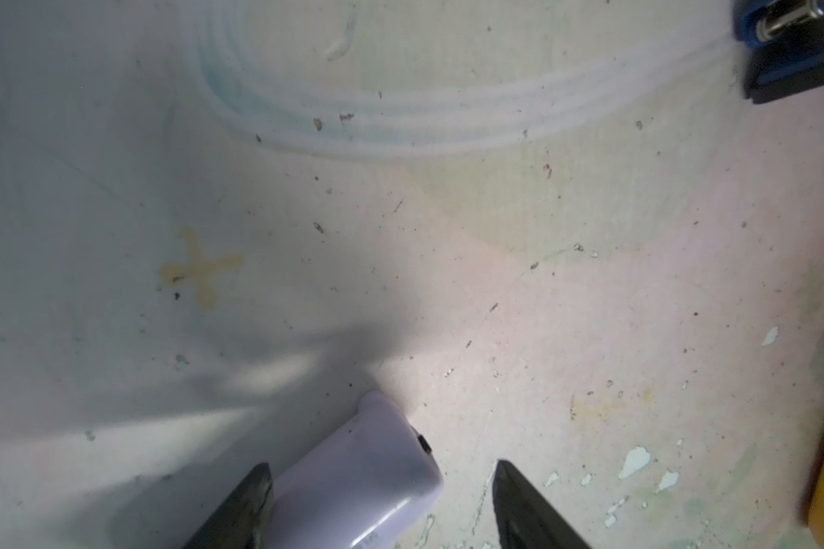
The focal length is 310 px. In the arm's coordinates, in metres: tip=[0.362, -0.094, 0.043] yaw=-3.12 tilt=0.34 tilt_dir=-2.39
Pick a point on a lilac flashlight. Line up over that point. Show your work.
Lilac flashlight: at (357, 478)
Going straight down, the gripper lands at: (382, 466)
Offset right in the image ≈ -0.008 m
Offset up in the image ≈ -0.002 m
Image right, in the arm's axes = (cos(yaw), sin(yaw)) = (cos(-3.12), sin(-3.12)) = (-1.000, -0.022)
Image up, in the arm's axes = (-sin(yaw), cos(yaw)) = (0.022, -1.000)
Move = offset right · image right + offset up · image up = -0.008 · (-1.000, -0.022) + (-0.002) · (0.022, -1.000) = (0.008, 0.002) m
New position = tip + move = (0.362, -0.094) + (0.008, 0.002) = (0.370, -0.092) m
Distance to move = √(0.008² + 0.002²) = 0.008 m
Lined up already (within 0.02 m)? 0.008 < 0.02, so yes
